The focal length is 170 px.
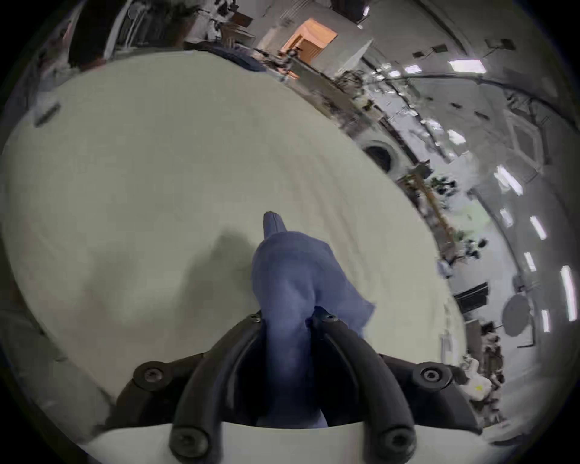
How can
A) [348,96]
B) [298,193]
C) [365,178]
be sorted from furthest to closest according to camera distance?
[348,96], [365,178], [298,193]

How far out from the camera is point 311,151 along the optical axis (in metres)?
0.429

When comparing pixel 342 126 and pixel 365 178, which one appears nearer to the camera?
pixel 365 178

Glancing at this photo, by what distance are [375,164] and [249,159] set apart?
95.1 centimetres

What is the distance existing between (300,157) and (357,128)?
1.378m

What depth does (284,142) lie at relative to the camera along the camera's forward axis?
364 mm

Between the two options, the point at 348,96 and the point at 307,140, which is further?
the point at 348,96

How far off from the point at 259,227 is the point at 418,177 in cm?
186.3

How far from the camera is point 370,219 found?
1.492 ft

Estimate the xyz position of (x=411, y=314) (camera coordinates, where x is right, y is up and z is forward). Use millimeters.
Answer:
(349, -235, 380)

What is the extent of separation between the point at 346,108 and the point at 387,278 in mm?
1530

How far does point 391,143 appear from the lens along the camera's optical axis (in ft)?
4.001

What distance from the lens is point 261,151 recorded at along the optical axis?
30.0 centimetres

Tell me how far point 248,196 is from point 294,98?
740 mm

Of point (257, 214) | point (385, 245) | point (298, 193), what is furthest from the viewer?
point (385, 245)

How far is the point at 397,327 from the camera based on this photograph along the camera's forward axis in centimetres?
31.5

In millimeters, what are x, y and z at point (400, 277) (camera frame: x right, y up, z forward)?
(317, -129, 422)

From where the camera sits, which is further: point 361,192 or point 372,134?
point 372,134

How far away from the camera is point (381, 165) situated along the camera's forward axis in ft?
4.745

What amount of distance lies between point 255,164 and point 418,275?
67.7cm

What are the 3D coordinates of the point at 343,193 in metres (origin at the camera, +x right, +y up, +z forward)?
(0.137, 0.100, 0.420)

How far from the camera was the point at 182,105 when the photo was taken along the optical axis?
231mm

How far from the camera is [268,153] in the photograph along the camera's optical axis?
0.309 metres
